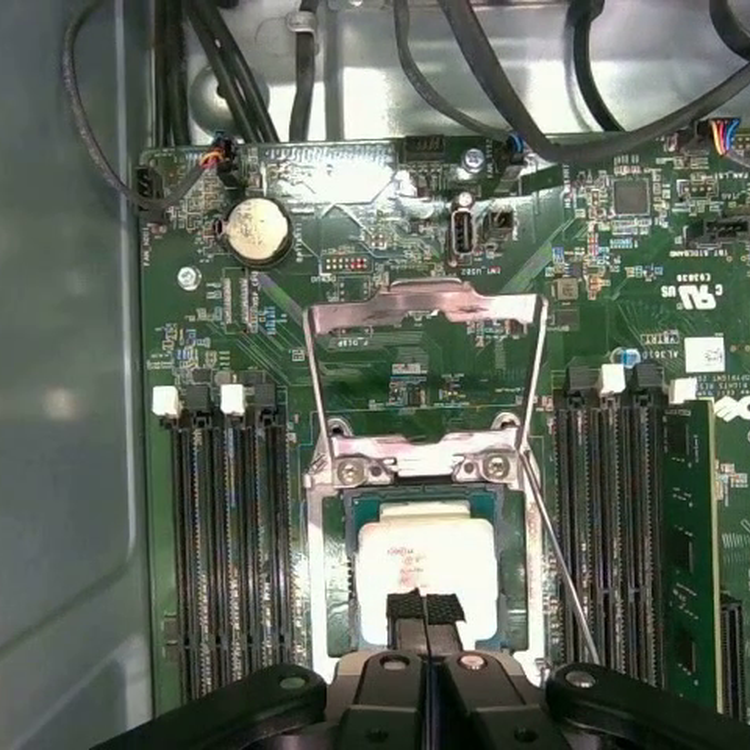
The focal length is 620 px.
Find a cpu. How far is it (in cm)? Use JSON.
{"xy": [428, 555], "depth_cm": 18.5}
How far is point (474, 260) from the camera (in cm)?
20.4
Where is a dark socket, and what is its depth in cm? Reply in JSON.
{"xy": [353, 536], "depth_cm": 19.9}
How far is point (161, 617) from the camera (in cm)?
20.2
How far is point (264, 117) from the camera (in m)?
0.215
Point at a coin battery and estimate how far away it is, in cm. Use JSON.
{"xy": [257, 228], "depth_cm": 19.8}
